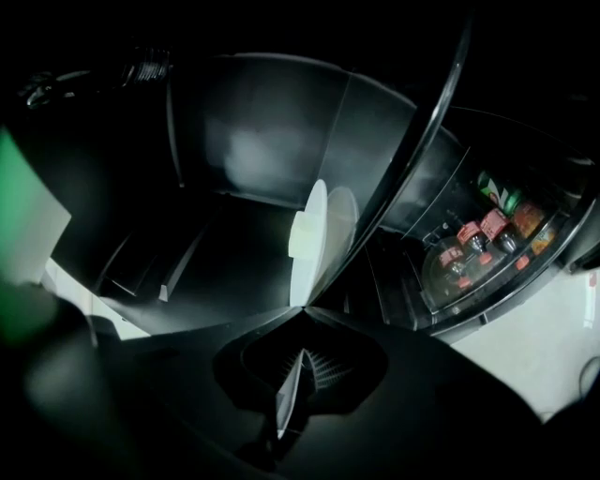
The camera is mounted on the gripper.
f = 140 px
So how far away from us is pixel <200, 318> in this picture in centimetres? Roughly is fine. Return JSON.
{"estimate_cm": 14}
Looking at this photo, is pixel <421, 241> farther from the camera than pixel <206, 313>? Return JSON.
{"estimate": true}
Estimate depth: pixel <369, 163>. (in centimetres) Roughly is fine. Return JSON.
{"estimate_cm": 24}
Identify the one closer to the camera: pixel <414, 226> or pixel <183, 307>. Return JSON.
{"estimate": "pixel <183, 307>"}
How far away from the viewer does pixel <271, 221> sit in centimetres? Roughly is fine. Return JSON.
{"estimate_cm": 27}
